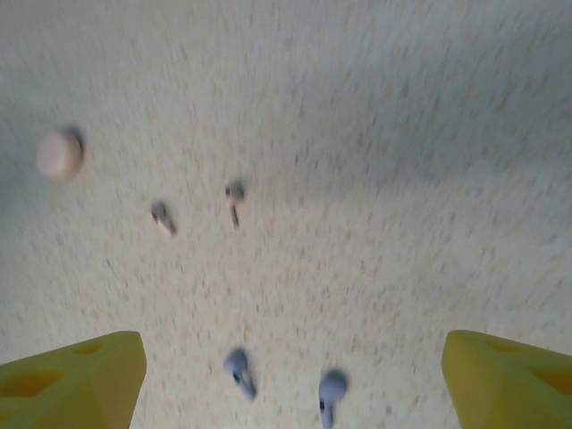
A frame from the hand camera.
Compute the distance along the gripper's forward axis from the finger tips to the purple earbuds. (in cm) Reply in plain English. In the gripper's forward direction, the gap from the tips to the purple earbuds measures 10.0 centimetres.
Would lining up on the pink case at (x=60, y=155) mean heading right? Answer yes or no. No
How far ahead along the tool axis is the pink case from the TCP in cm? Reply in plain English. Counting only the direction the gripper points, the pink case is ahead of the jaw tips by 25.7 centimetres.
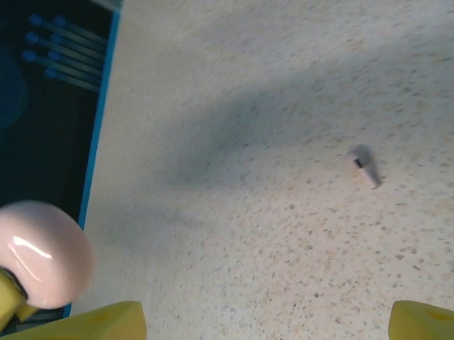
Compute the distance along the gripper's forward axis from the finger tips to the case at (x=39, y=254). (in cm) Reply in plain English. In the gripper's forward direction, the gap from the tips to the case at (x=39, y=254) measures 3.3 centimetres.
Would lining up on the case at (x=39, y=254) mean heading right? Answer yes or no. No
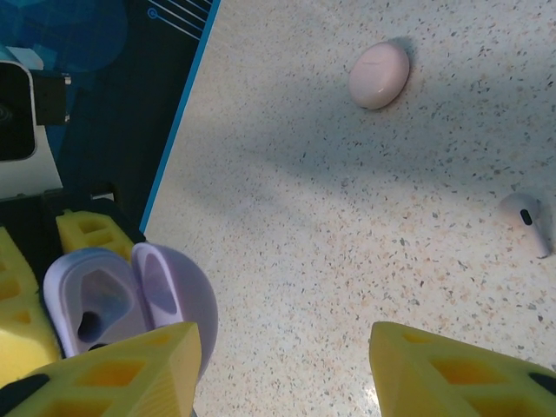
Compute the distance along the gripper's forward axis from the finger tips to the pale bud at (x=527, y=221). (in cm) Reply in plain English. In the gripper's forward direction, the gap from the tips to the pale bud at (x=527, y=221) measures 7.1 centimetres.
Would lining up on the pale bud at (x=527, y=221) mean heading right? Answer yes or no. Yes
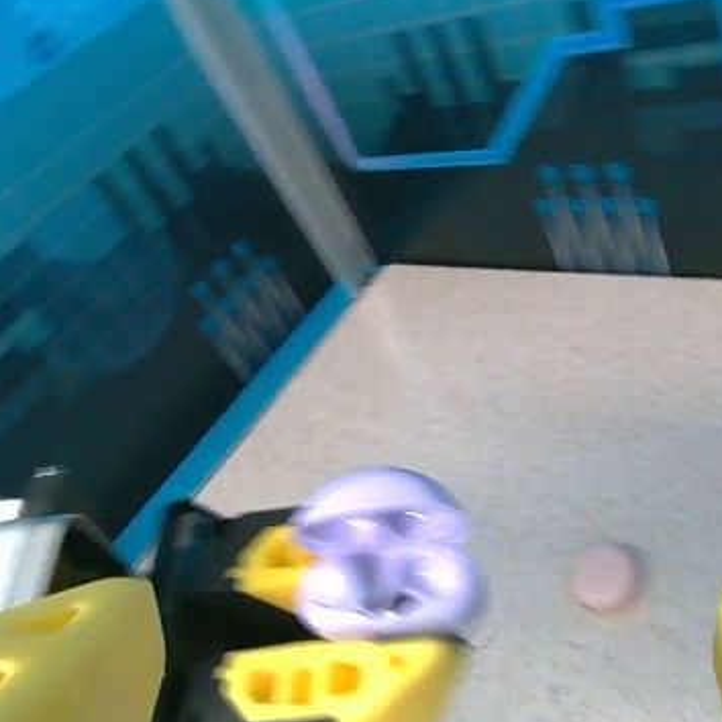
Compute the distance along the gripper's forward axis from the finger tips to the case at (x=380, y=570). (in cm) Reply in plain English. In the gripper's forward direction, the gap from the tips to the case at (x=380, y=570) measures 9.3 centimetres.
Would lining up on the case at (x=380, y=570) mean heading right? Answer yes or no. No
